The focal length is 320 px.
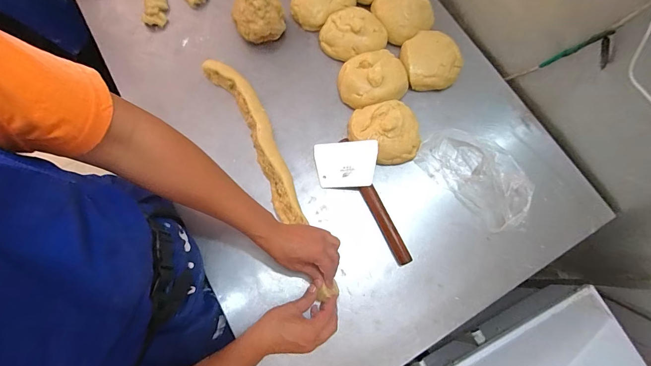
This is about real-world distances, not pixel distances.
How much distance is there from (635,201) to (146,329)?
0.88 metres

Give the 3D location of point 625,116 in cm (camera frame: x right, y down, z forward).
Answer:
(55.8, -12.4, 58.9)

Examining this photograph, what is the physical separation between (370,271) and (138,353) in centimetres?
38.8

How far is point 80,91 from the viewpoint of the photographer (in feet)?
1.02

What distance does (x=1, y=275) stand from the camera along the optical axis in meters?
0.21

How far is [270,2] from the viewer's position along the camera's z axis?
0.69 m

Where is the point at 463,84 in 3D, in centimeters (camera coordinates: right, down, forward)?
(32.4, -23.1, 74.2)

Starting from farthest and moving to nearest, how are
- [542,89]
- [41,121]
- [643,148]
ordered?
1. [542,89]
2. [643,148]
3. [41,121]

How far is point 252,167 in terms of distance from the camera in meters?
0.66

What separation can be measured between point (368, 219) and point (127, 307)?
421 millimetres

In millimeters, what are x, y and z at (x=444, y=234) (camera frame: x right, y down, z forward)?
(242, 105, 645)

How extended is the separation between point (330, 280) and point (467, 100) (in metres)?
0.51

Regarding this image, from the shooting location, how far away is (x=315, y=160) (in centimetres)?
66.4

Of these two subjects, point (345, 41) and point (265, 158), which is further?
point (345, 41)

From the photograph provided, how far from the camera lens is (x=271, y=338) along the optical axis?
48.6 cm

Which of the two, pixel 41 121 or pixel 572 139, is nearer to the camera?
pixel 41 121

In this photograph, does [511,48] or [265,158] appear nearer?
[265,158]

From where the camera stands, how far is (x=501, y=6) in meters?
0.71

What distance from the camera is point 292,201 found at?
2.016ft

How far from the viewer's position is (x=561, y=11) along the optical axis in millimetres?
622

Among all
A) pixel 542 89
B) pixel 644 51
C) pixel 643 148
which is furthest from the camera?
pixel 542 89

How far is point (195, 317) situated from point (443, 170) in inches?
21.10

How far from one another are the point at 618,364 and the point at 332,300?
21.74 inches
